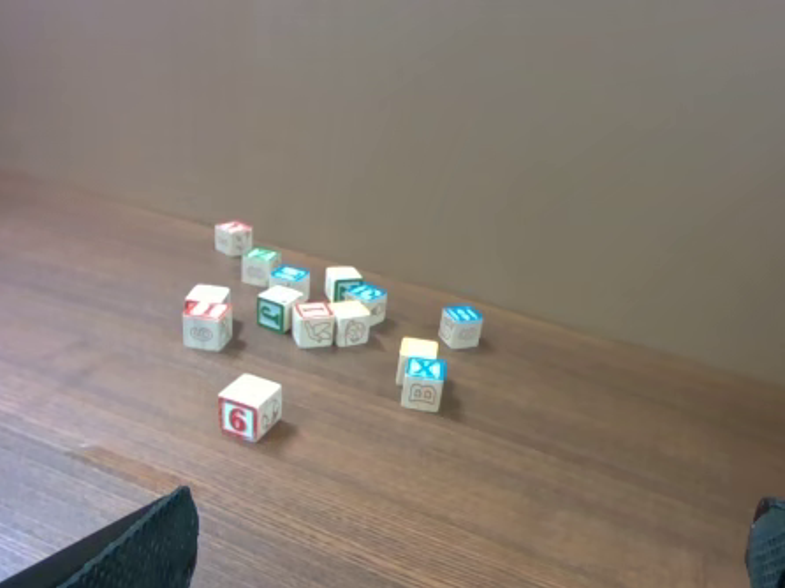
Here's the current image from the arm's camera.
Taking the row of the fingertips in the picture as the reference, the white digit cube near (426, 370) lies above it.
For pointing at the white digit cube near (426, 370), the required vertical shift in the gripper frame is down.
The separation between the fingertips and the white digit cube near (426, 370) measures 0.350 meters.
